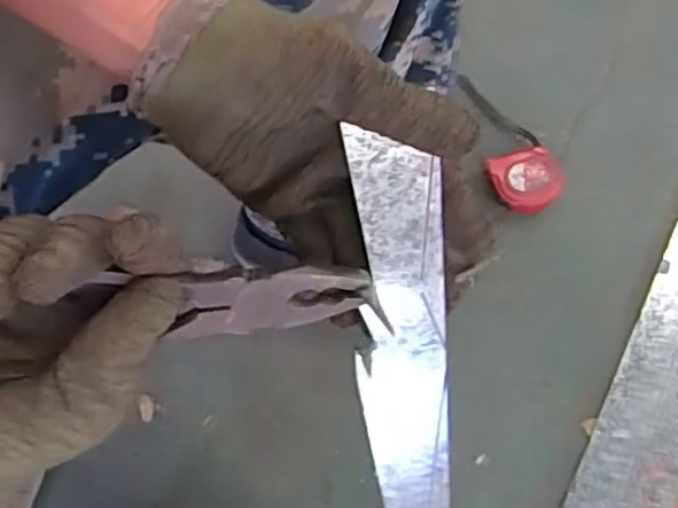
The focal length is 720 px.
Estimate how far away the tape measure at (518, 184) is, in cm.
75.6
